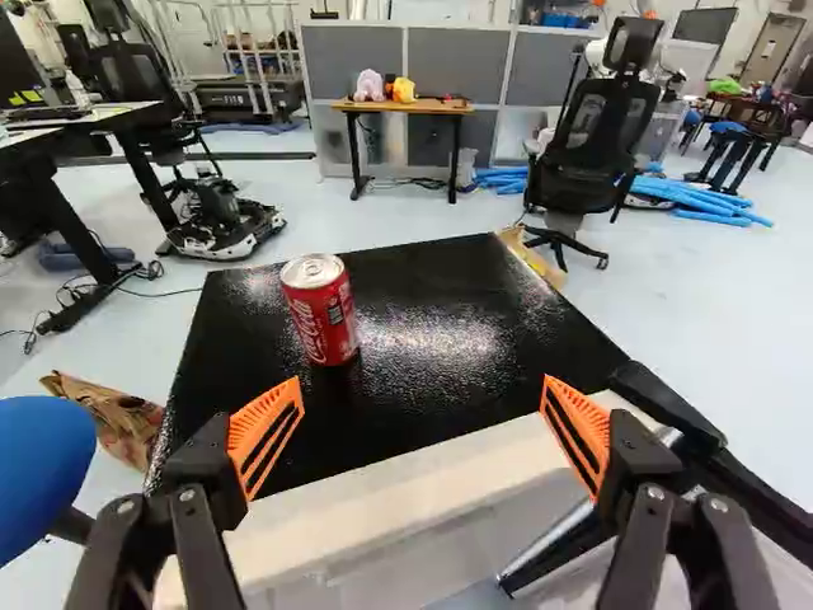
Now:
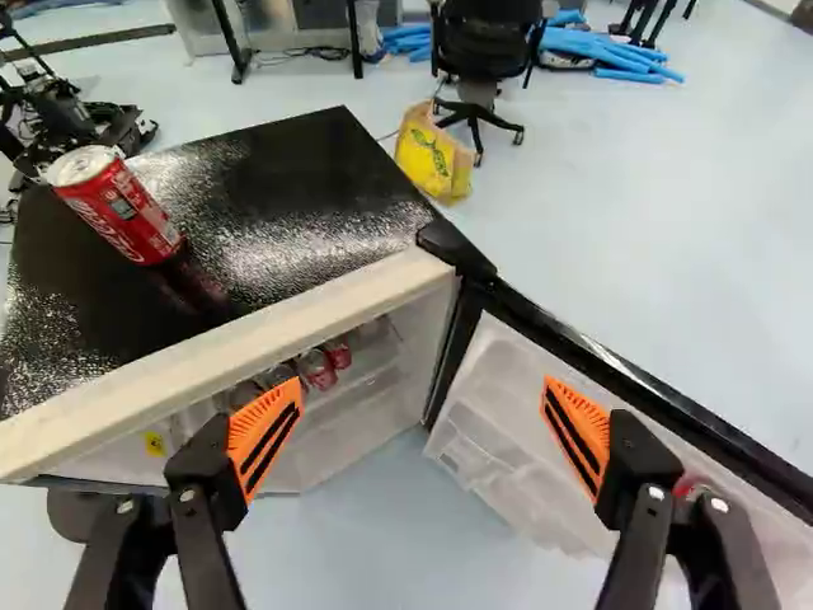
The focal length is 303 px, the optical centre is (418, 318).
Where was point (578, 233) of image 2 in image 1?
[679, 365]
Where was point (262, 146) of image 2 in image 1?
[421, 263]
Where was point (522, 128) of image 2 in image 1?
[606, 256]
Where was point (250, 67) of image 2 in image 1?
[365, 189]
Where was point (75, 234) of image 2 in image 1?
[255, 320]
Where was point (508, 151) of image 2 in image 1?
[592, 274]
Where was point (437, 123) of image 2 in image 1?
[525, 245]
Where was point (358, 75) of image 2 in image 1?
[452, 201]
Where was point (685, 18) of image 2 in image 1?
[761, 170]
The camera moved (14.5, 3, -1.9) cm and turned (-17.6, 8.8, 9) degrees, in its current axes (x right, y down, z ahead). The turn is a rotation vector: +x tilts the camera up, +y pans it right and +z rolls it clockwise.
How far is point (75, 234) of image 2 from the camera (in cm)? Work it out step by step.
Match in image 1: (255, 320)
Lens distortion: too large to triangulate
Depth by eye ≈ 34.6 cm
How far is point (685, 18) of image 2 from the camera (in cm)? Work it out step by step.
Match in image 1: (761, 170)
Lens distortion: too large to triangulate
Depth by eye ≈ 342.8 cm
